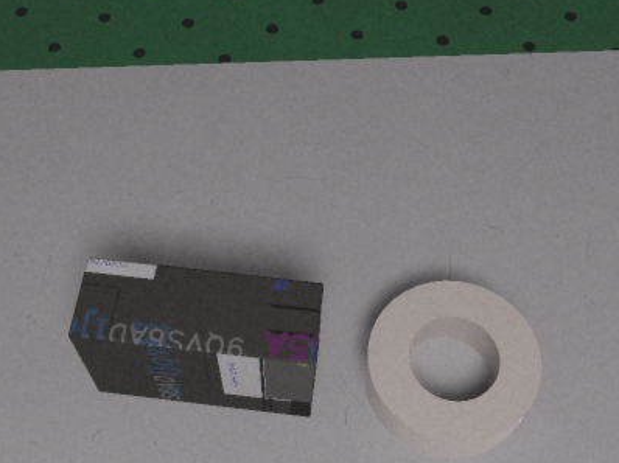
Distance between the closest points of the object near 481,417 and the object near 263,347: 1.8 cm
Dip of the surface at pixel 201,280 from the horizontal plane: 0 degrees
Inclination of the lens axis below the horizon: 60 degrees
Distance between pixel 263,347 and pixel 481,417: 8.2 cm
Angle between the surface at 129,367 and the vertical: 0 degrees
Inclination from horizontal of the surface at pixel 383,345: 0 degrees
